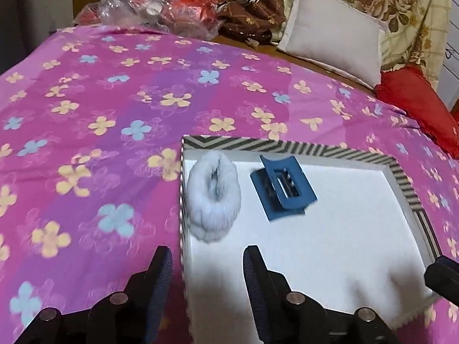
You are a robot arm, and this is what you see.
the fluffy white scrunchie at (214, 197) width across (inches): 1.8
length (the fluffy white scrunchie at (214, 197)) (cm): 8.6
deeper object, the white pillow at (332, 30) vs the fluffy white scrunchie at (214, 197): white pillow
